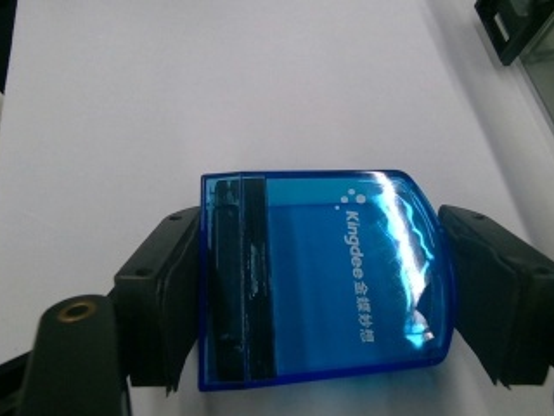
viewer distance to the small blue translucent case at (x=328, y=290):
78mm
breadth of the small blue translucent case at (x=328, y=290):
53mm
